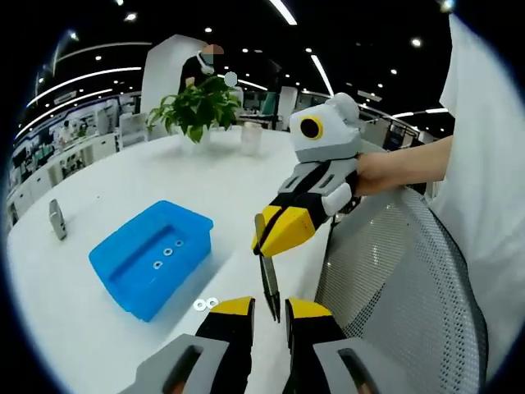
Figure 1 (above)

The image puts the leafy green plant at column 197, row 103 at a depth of 478 millimeters.
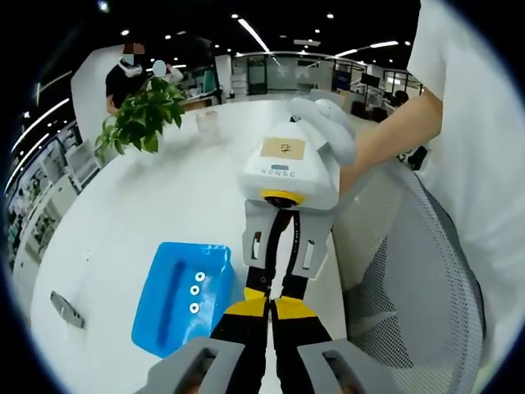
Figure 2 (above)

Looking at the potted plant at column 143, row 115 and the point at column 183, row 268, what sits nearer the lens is the point at column 183, row 268.
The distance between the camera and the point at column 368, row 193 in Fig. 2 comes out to 274 millimeters.
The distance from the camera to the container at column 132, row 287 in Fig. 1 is 161 millimeters.
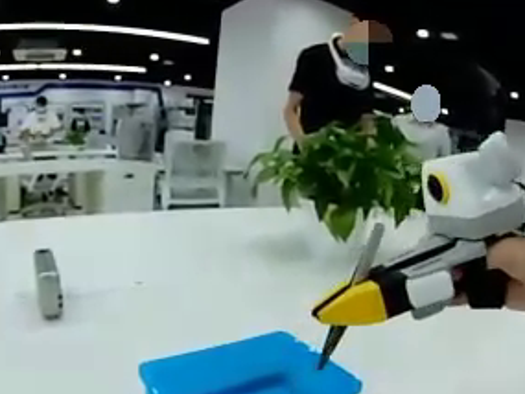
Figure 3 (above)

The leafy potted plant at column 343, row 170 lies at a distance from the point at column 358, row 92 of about 899 millimeters.
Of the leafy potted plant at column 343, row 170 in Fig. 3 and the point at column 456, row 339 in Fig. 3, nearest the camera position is the point at column 456, row 339 in Fig. 3.
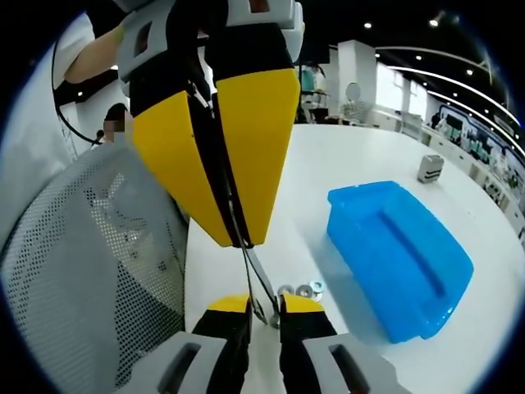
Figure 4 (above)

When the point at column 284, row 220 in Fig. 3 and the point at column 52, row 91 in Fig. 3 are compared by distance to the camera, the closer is the point at column 284, row 220 in Fig. 3.
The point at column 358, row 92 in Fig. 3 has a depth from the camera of 1527 millimeters.
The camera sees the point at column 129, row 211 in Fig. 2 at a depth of 360 millimeters.
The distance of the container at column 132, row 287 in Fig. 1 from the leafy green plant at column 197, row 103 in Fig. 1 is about 592 millimeters.
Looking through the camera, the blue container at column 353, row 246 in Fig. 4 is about 144 millimeters away.
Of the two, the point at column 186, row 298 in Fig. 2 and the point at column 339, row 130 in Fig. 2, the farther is the point at column 186, row 298 in Fig. 2.
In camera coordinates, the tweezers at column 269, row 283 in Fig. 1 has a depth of 131 millimeters.
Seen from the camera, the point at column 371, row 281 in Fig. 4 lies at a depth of 120 millimeters.
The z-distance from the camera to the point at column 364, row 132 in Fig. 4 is 626 millimeters.
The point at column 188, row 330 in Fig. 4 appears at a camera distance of 113 millimeters.
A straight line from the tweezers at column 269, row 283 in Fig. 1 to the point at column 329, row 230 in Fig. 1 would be 246 millimeters long.
